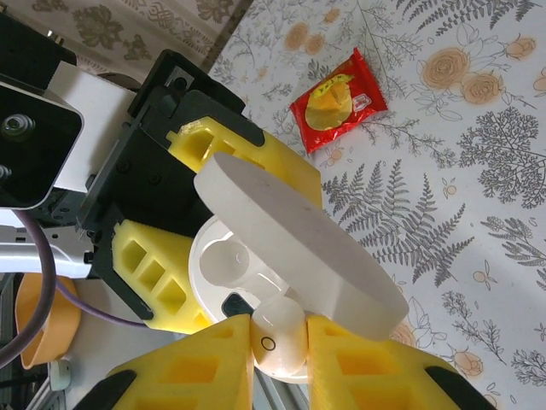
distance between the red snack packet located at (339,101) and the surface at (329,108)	1.4 centimetres
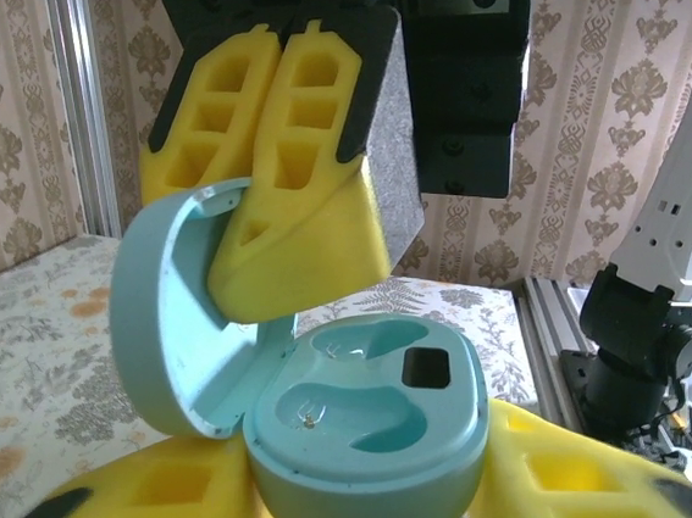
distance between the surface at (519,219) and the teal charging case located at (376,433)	68.2 centimetres
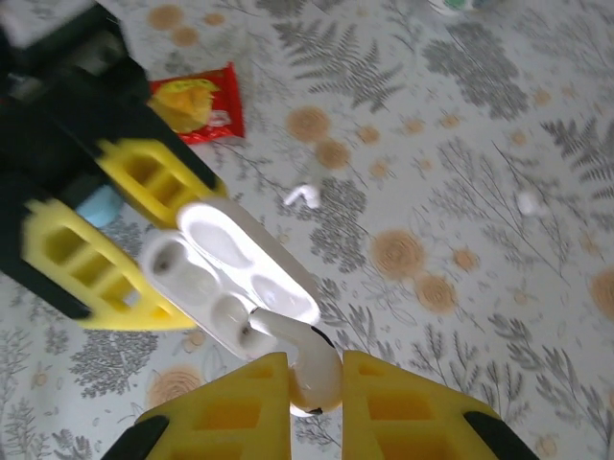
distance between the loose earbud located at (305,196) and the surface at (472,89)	20.3 centimetres
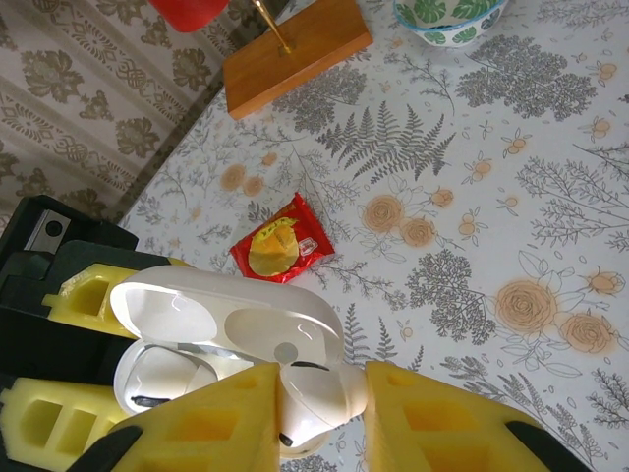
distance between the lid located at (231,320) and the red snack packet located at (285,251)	30.3 centimetres
